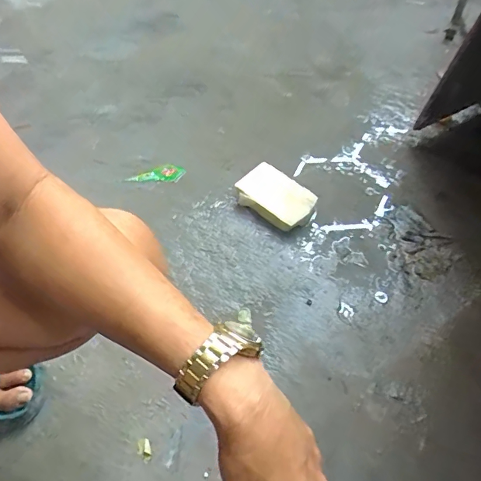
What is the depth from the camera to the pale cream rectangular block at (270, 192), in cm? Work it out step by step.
Opposite edges: (243, 176), (309, 219)
True size across the line of sight ≈ 14.5 cm
Size in pixels = sqrt((309 - 243)^2 + (219 - 176)^2) = 79 px
Focal length ≈ 440 px
Distance from the camera = focal length * true size / size in pixels = 440 * 14.5 / 79 = 80.8 cm
